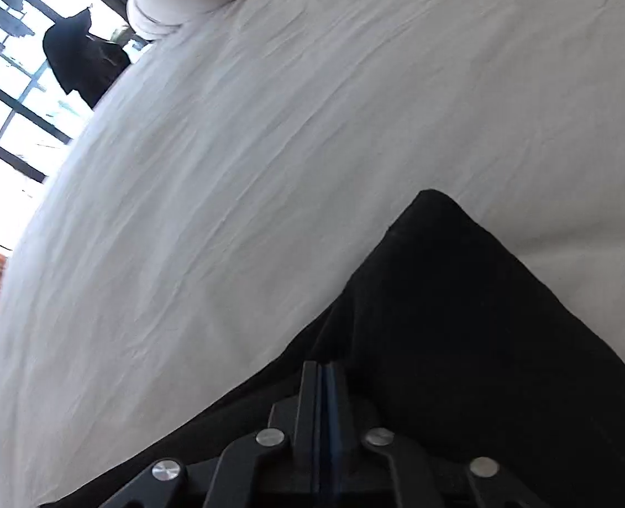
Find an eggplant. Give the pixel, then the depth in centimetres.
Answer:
not visible
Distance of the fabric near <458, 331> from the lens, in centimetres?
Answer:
10.9
